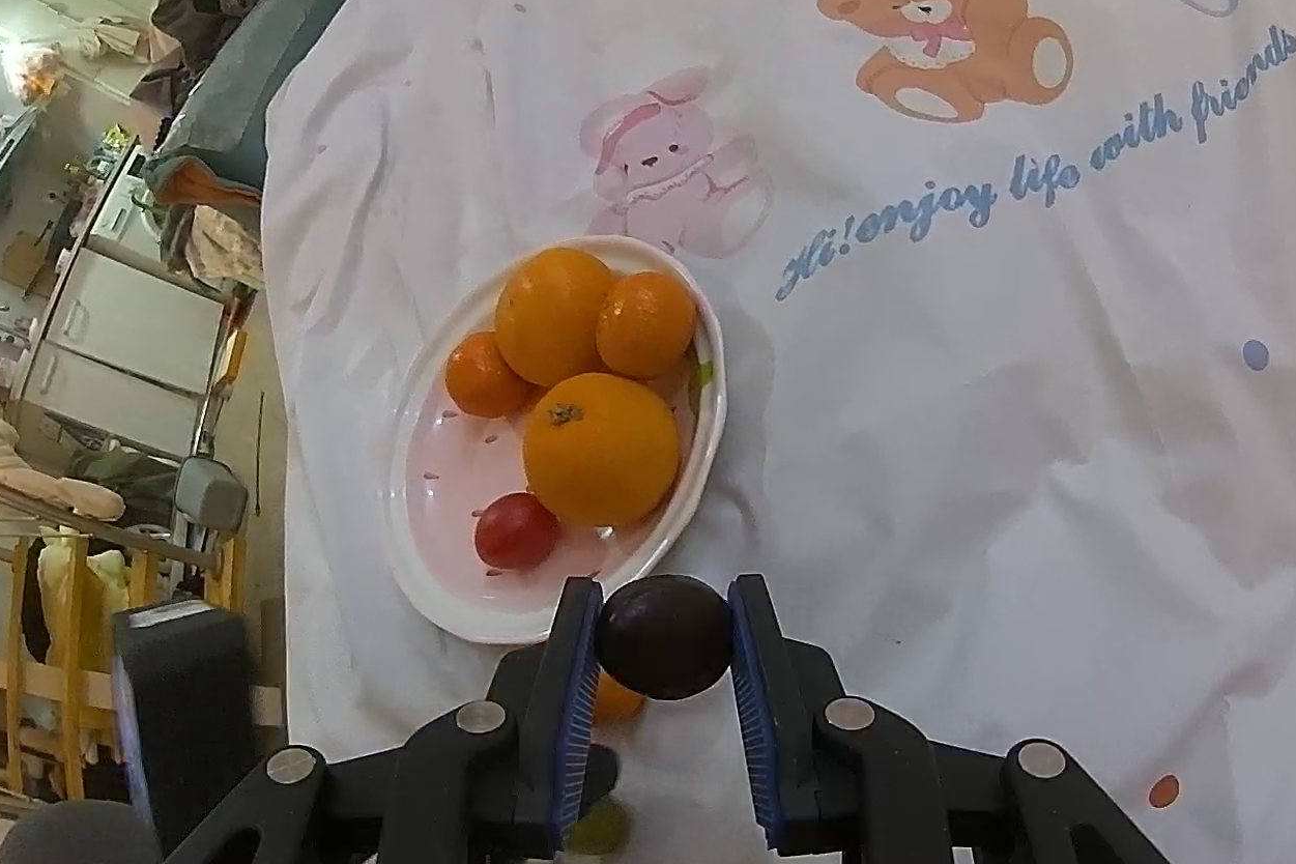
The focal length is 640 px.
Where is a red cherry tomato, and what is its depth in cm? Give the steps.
Position in the image: (515, 528)
Opposite edges: (487, 507), (542, 563)
Apparent span = √((542 − 487)² + (563 − 507)²) = 78 px
True span ≈ 3.4 cm
Depth = focal length × true span ÷ apparent span = 640 × 3.4 ÷ 78 = 27.9 cm
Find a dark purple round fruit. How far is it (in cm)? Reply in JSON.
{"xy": [665, 637], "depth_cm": 10.9}
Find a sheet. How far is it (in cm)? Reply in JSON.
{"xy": [1054, 471], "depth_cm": 17.6}
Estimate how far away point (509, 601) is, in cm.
26.9
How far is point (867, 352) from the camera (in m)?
0.21
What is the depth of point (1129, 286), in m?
0.17
